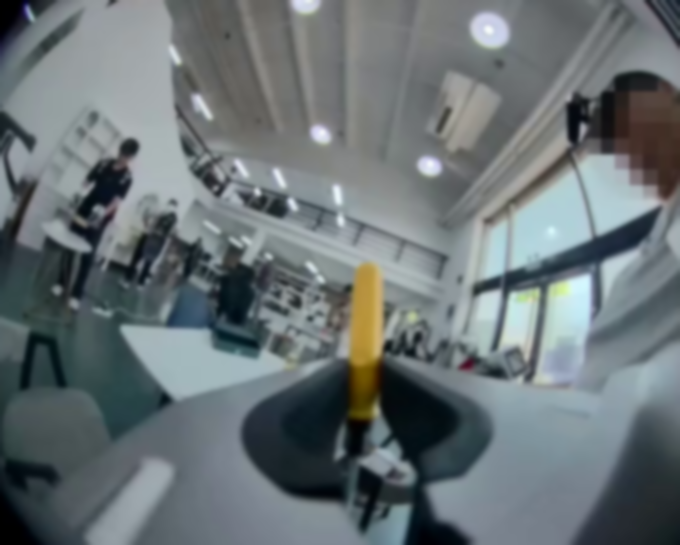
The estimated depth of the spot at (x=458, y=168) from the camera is 3.38 meters.
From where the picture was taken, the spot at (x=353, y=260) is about 4.63 meters away.
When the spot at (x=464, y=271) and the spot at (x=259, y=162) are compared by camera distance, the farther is the spot at (x=259, y=162).
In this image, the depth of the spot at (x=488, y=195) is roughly 3.12 meters.
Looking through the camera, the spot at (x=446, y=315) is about 3.62 meters away.
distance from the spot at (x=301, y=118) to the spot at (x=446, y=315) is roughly 7.29 meters
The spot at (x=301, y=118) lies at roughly 5.12 meters from the camera.
